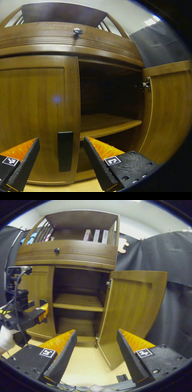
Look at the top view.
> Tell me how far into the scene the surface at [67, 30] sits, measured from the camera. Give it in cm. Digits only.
17.3
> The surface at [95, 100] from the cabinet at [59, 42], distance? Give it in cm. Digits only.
47.1
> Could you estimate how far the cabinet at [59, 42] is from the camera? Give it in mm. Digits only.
160
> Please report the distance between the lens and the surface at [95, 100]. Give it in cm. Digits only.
59.6
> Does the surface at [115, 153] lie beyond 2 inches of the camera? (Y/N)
Y.
